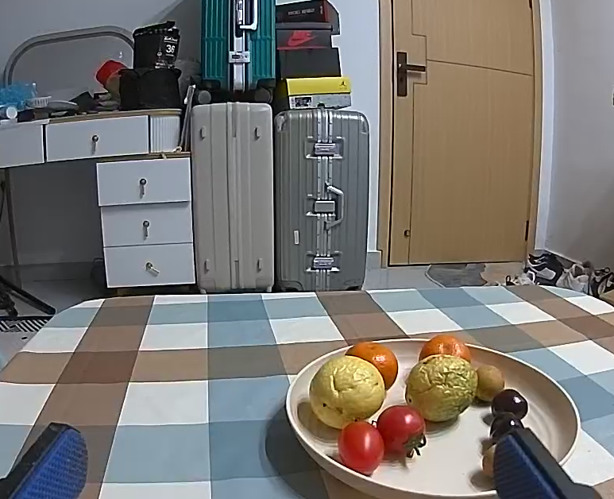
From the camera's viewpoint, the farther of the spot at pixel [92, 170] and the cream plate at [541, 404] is the spot at pixel [92, 170].
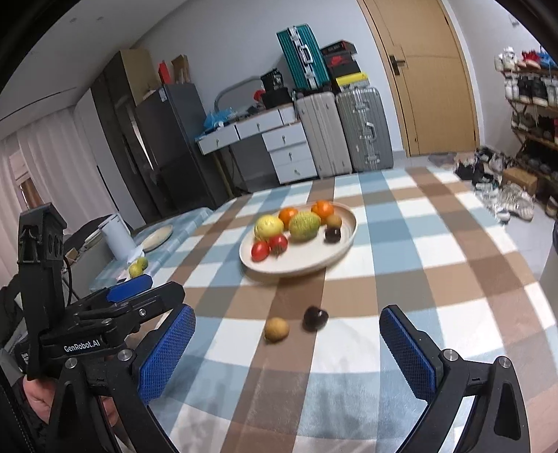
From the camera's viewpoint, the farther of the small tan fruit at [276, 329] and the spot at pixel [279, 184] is the spot at pixel [279, 184].
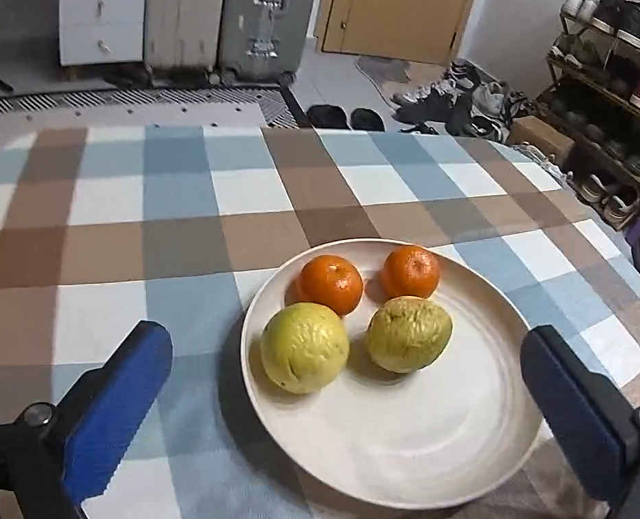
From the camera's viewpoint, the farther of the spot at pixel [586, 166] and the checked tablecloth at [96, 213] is the spot at pixel [586, 166].
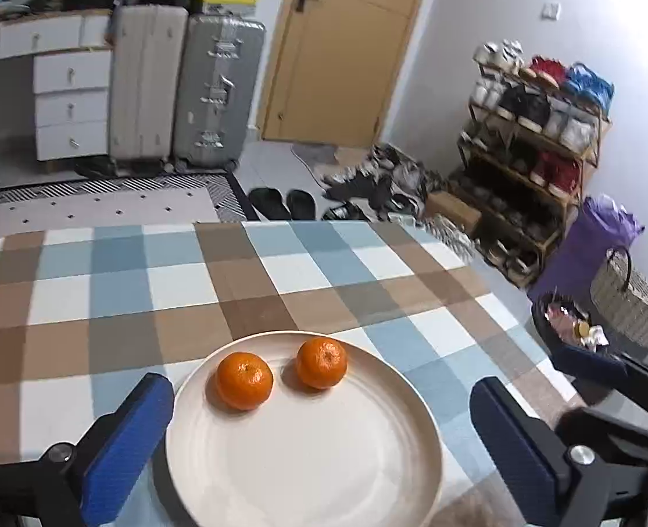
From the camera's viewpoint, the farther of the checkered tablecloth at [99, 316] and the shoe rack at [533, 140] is the shoe rack.
